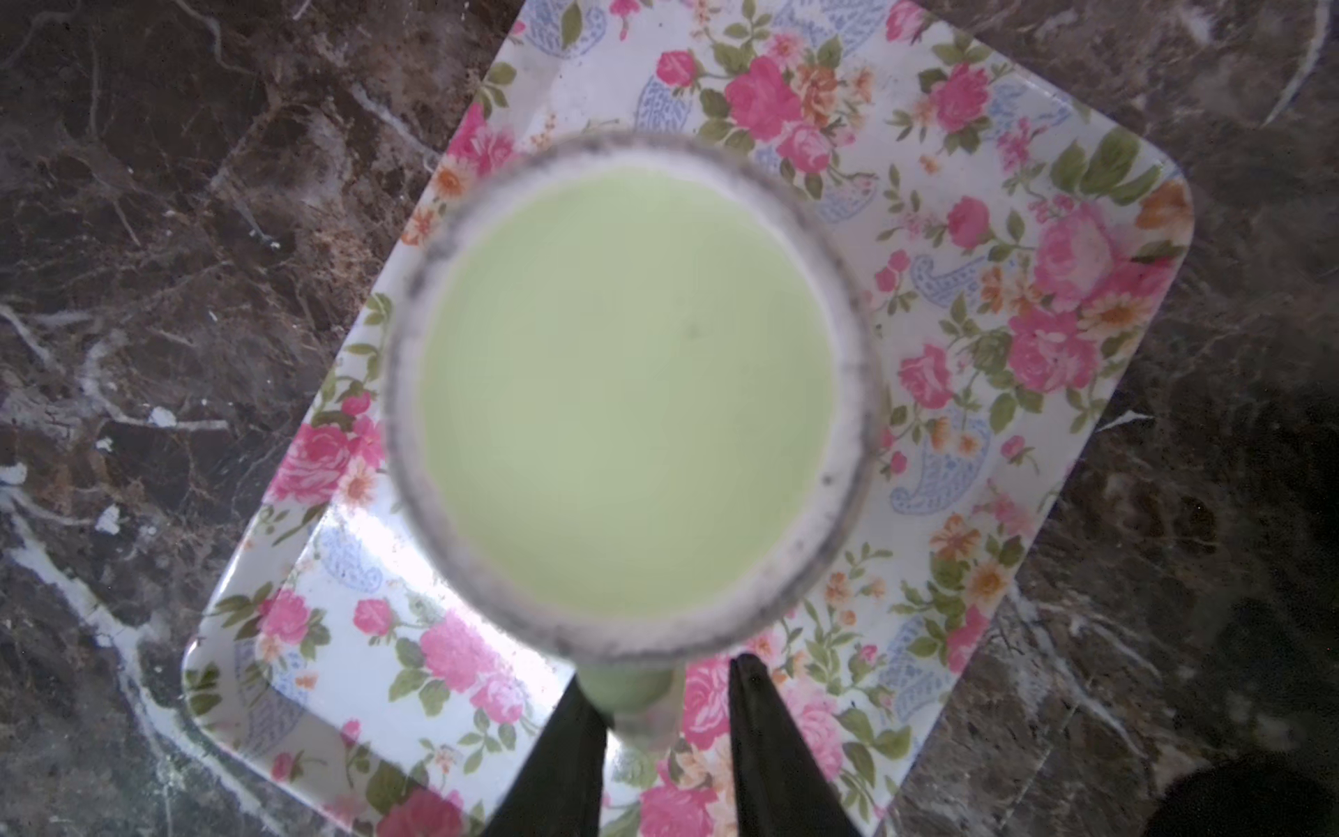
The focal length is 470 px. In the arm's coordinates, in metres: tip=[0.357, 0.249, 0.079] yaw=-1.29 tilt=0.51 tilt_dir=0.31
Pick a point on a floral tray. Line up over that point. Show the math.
Floral tray: at (1006, 213)
Going straight down, the gripper lands at: (672, 584)
Gap right in the picture ≈ 0.111 m
Gap up in the picture ≈ 0.116 m
Picture right, in the arm's axes = (cos(yaw), sin(yaw)) = (cos(-1.29), sin(-1.29)) = (0.277, -0.961)
Picture up, in the arm's axes = (-sin(yaw), cos(yaw)) = (0.961, 0.277)
Move = gap right × picture right + gap up × picture up = 0.111 × (0.277, -0.961) + 0.116 × (0.961, 0.277) = (0.142, -0.075) m
Goal = tip + move = (0.357, 0.249) + (0.142, -0.075) = (0.499, 0.174) m
Length of the move = √(0.142² + (-0.075)²) = 0.161 m
Lined up before moving (within 0.02 m)? 0.161 ≥ 0.02, so no
